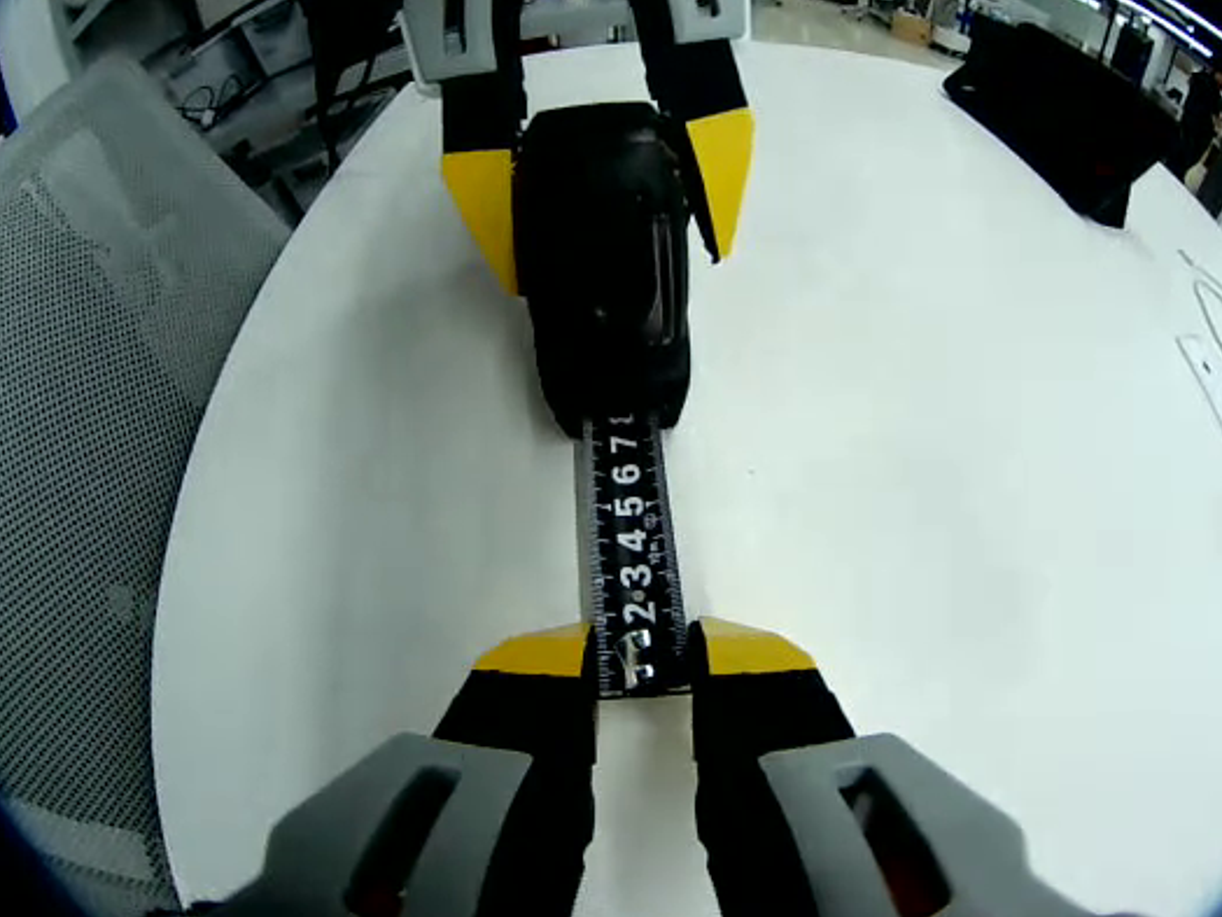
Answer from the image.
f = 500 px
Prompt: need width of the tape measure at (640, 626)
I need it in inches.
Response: about 1.0 inches

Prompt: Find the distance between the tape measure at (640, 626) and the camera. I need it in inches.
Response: about 4.5 inches

